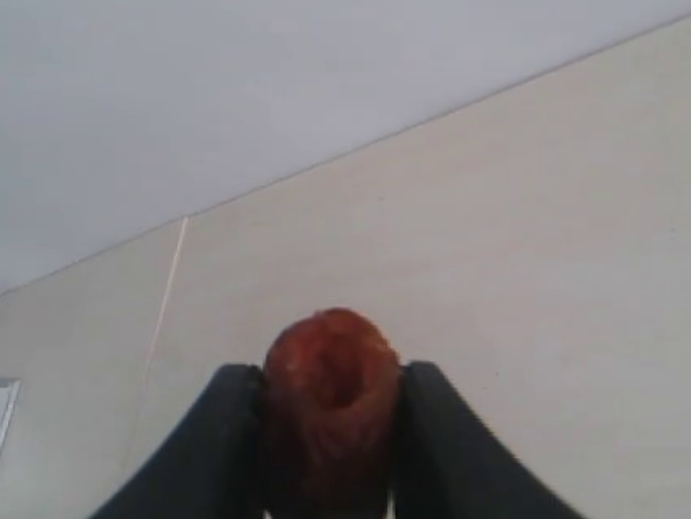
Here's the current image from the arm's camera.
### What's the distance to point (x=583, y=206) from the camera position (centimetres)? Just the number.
38.8

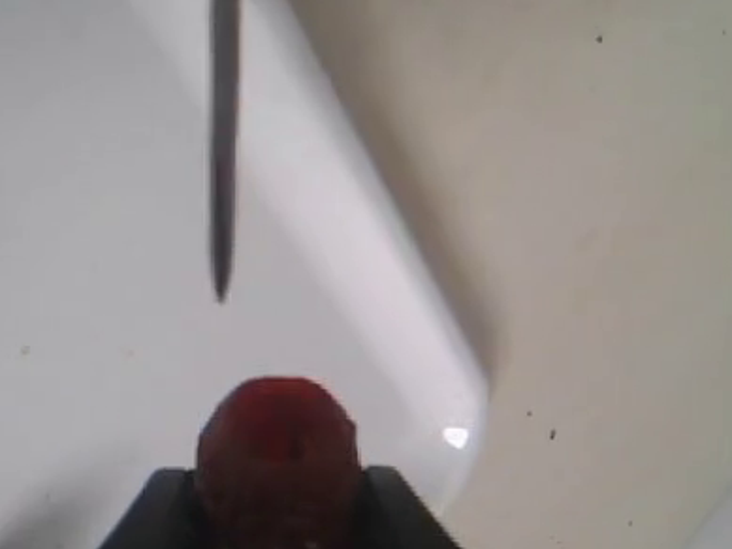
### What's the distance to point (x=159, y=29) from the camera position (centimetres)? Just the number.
15.0

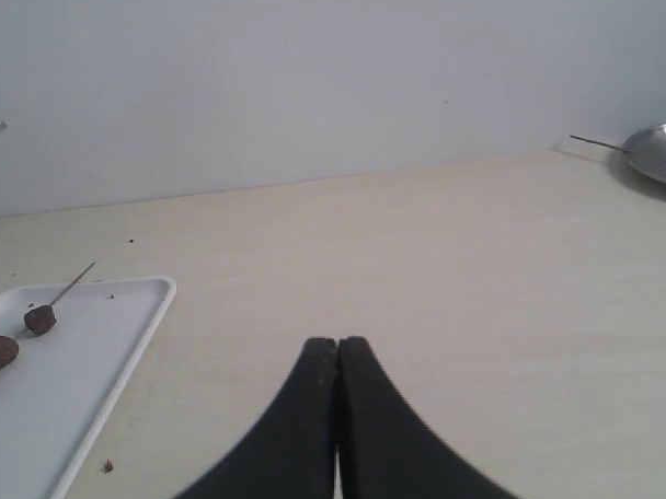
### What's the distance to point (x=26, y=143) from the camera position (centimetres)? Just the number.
67.9

